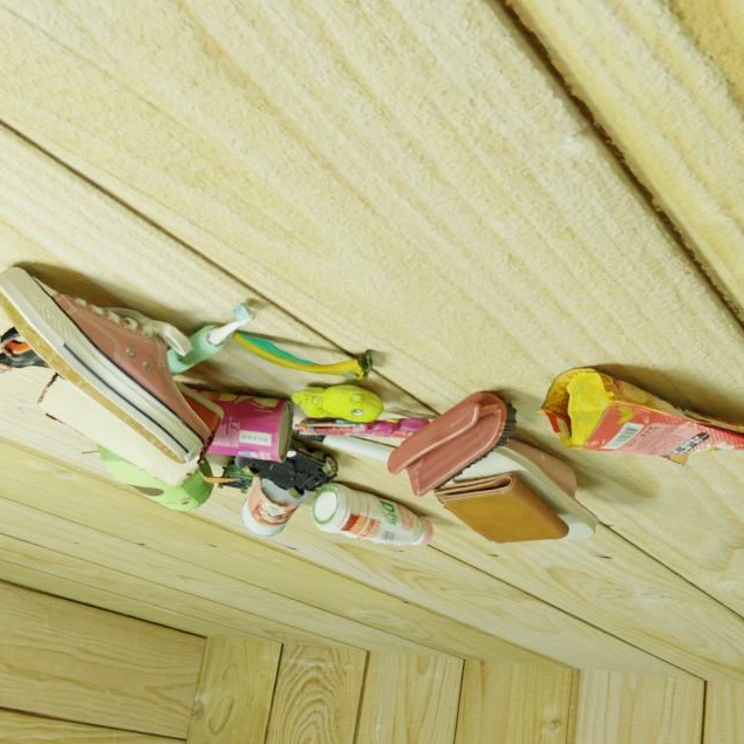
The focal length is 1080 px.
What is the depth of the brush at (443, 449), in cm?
107.5
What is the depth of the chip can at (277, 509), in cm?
147.9
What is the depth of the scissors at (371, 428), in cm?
113.7
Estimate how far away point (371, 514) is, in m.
1.488
